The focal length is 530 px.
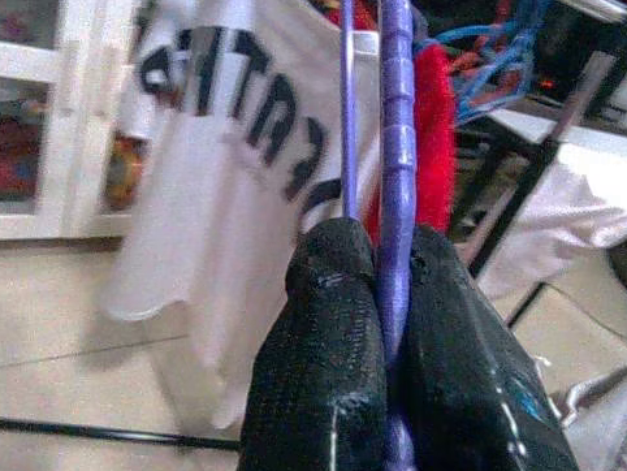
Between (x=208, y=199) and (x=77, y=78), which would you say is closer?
(x=208, y=199)

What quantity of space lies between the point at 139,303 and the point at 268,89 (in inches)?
13.42

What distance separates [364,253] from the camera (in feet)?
0.256

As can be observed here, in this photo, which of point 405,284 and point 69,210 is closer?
point 405,284

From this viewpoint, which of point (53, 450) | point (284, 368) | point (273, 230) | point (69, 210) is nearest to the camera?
point (284, 368)

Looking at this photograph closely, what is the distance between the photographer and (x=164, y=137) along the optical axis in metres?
0.612

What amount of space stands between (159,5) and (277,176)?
23.9 centimetres

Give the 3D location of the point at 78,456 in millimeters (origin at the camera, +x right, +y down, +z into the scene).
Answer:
(-355, 333, 839)

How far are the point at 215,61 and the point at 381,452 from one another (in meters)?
0.561

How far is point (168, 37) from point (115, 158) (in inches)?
21.42

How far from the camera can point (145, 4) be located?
0.948m

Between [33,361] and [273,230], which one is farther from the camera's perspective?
[33,361]

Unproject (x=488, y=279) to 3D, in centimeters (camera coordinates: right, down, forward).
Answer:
(25.6, 6.4, 77.6)

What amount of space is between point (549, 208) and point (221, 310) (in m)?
0.442

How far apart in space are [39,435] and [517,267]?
755 millimetres

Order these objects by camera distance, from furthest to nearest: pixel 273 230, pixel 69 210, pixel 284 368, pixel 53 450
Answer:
1. pixel 69 210
2. pixel 53 450
3. pixel 273 230
4. pixel 284 368

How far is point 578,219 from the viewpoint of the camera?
674 millimetres

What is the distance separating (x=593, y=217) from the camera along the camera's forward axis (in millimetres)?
663

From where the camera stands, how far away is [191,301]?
2.336 feet

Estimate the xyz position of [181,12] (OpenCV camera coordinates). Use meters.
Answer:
(-0.146, -0.247, 0.581)

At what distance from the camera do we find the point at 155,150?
62.7 cm

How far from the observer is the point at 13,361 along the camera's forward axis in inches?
36.00

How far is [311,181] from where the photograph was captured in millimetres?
513
